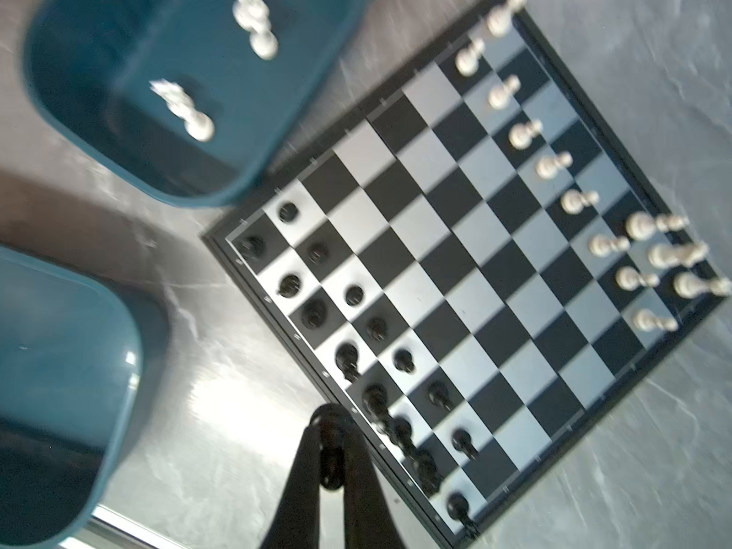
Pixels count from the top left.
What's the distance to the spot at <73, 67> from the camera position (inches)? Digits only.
7.6
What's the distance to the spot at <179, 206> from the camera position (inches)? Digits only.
7.1
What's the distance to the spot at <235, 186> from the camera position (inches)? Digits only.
7.3
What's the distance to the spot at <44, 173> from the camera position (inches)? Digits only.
8.7
